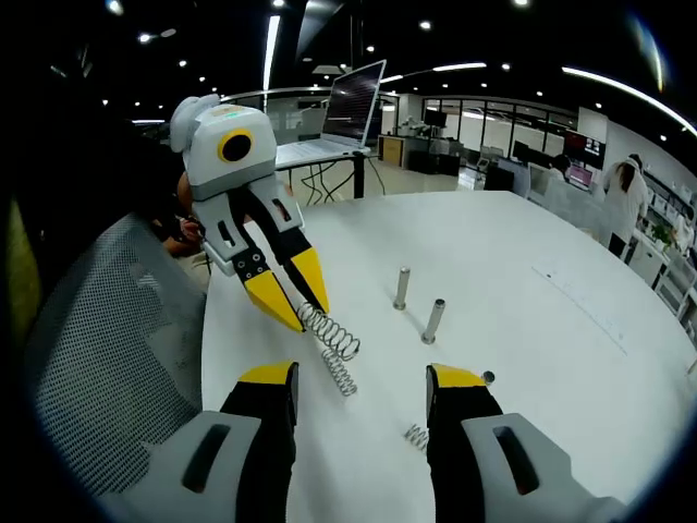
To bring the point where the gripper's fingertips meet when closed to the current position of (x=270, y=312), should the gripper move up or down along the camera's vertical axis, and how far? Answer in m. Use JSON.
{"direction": "up", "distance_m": 0.031}

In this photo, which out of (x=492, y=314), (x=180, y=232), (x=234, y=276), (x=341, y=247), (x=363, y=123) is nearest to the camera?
(x=180, y=232)

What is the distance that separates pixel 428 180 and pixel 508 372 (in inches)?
170.41

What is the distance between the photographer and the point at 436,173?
444.0 cm

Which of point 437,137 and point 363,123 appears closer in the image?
point 363,123

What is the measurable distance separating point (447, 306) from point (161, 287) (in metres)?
0.382

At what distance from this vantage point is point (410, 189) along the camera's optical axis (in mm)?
3369

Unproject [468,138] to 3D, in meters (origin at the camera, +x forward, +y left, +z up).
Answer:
(4.593, -2.764, 3.148)

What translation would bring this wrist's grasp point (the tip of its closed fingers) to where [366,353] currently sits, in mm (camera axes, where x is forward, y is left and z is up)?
(109, -6, -31)

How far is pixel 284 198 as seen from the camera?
0.182m

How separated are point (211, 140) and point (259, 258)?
9.1 cm

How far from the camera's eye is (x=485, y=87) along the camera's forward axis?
145.55 inches

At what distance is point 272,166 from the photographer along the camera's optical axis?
0.572 ft

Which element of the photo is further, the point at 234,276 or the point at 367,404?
the point at 234,276

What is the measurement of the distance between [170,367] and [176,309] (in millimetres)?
82

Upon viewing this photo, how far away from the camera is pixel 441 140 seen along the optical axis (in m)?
4.354

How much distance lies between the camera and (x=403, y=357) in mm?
229

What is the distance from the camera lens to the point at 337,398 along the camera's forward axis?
190 millimetres

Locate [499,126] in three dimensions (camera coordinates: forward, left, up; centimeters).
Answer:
(397.0, -338.3, 331.3)

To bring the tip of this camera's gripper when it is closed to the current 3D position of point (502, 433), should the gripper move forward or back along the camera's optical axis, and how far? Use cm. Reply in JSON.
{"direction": "back", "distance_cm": 7.6}

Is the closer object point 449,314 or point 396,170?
point 449,314

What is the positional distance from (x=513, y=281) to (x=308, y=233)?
40.2 centimetres

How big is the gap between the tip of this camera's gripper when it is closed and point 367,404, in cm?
8.8

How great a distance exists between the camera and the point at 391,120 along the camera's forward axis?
5234 mm

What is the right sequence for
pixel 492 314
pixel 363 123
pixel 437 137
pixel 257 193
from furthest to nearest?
pixel 437 137
pixel 363 123
pixel 492 314
pixel 257 193

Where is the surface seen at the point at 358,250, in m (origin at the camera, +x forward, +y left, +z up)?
(0.410, -0.004, 0.029)

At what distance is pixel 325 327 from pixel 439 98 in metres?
6.665
